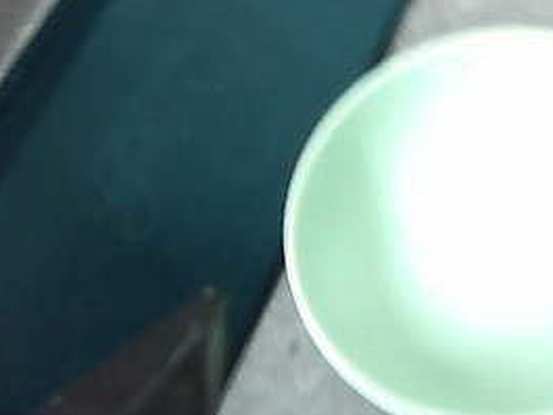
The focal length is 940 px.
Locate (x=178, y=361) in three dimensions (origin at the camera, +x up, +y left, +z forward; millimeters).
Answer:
(-17, 10, 108)

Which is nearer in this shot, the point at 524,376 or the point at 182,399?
the point at 182,399

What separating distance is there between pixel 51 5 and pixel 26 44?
0.93 inches

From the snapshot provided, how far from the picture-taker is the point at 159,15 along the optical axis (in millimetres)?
431

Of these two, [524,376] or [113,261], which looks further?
[113,261]

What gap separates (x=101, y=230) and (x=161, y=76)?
0.239ft

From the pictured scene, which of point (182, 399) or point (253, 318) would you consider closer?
point (182, 399)

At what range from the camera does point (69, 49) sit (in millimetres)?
439

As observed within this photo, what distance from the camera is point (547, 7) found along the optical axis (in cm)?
37.7

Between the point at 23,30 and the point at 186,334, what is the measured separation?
37.0 cm

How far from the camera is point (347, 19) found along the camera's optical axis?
1.312 feet

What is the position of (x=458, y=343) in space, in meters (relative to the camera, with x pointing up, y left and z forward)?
(-0.047, -0.063, 0.332)

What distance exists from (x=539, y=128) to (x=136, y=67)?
17.9cm

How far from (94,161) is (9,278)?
5.6 cm

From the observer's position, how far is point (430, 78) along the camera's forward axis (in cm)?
34.2

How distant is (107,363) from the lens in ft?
0.36

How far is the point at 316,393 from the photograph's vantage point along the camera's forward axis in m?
0.34

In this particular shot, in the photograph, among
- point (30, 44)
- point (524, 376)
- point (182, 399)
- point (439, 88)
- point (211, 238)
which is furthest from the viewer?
point (30, 44)

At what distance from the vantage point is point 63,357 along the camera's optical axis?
373mm

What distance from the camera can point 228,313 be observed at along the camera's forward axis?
0.36 m

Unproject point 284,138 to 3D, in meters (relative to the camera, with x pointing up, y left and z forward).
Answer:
(0.028, -0.003, 0.385)

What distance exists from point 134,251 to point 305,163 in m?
0.10

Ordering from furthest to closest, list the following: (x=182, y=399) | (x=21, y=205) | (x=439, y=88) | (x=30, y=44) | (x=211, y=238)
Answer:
(x=30, y=44)
(x=21, y=205)
(x=211, y=238)
(x=439, y=88)
(x=182, y=399)
